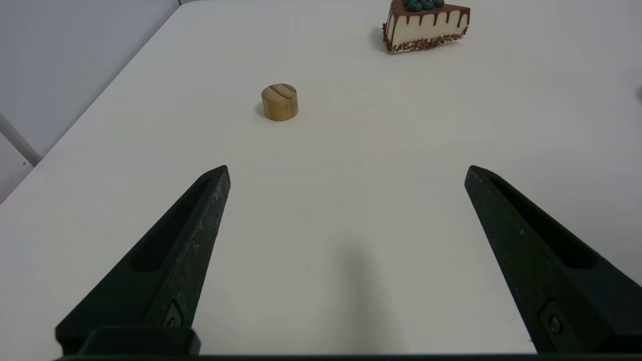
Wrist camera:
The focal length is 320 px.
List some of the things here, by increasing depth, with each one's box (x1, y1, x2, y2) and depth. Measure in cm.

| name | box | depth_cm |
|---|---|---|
| wooden cylinder block | [261, 84, 298, 121] | 28.2 |
| chocolate cake slice | [383, 0, 470, 54] | 36.1 |

